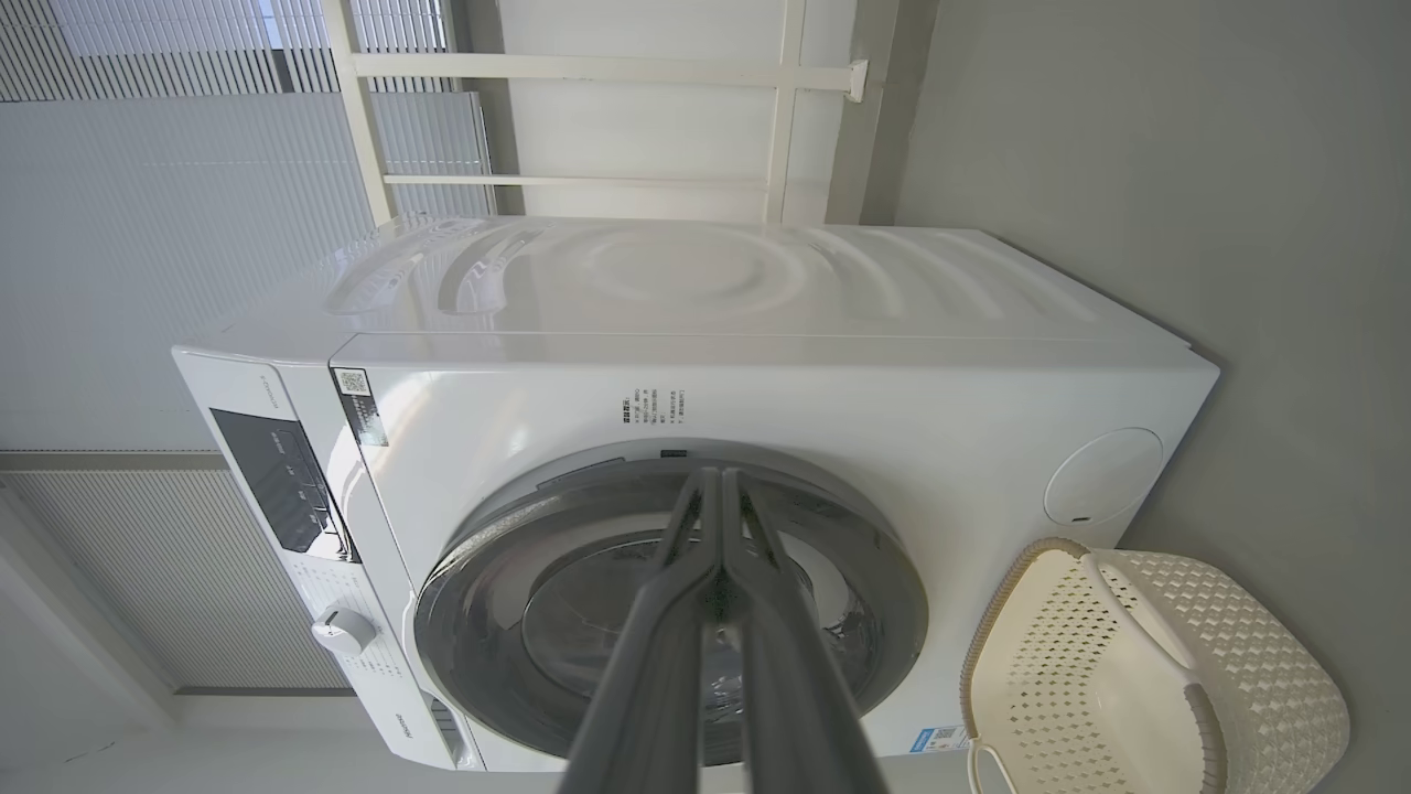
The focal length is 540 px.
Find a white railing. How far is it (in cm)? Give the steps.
Position in the image: (781, 75)
Edge pixels: (346, 112), (793, 112)
Apparent span = 793 − 346 = 447 px
Actual span ≈ 79.4 cm
Distance = focal length × actual span / apparent span = 540 × 79.4 / 447 = 95.9 cm
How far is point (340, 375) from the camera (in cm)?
36.8
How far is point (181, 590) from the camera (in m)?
1.516
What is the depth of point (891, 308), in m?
0.461
